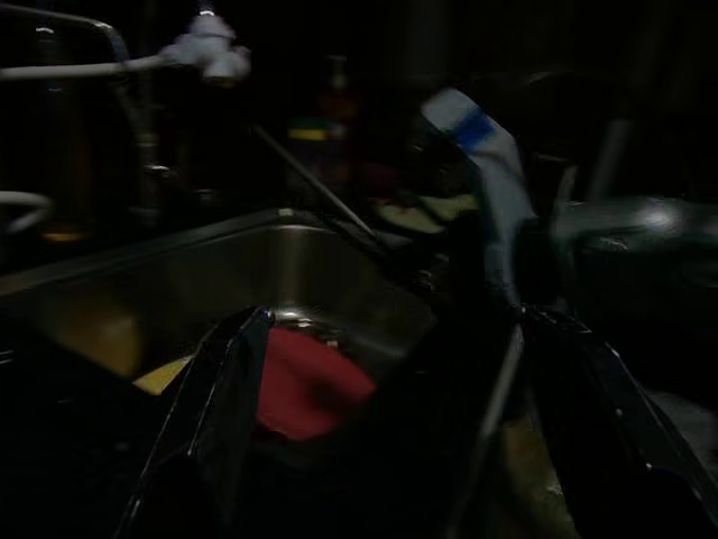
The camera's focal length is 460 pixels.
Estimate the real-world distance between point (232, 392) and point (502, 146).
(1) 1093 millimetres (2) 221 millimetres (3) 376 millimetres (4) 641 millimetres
2
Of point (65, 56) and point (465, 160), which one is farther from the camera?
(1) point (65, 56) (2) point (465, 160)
1
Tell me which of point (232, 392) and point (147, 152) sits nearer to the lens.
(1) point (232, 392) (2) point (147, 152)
1
